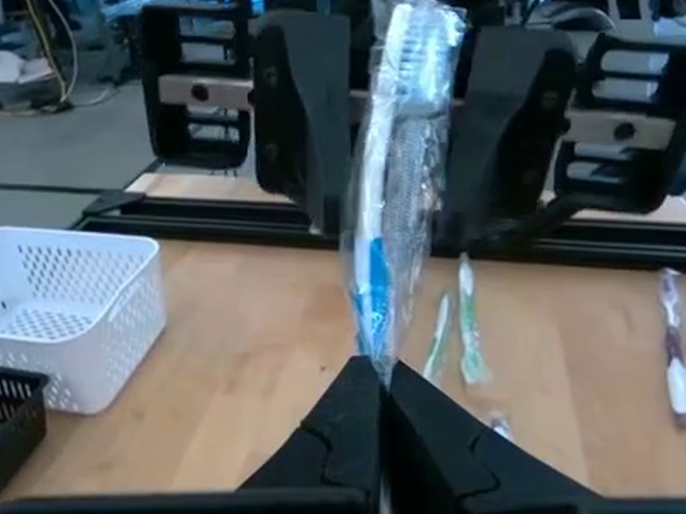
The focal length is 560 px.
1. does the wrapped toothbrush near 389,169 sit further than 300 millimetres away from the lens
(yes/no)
no
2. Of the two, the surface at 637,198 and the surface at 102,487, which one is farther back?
surface at 102,487
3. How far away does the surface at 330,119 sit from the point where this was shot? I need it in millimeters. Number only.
145
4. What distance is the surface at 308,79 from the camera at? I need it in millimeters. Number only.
158
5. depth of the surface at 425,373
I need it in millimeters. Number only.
455
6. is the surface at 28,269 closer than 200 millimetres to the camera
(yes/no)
no
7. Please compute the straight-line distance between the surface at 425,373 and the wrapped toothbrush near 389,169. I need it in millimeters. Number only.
361
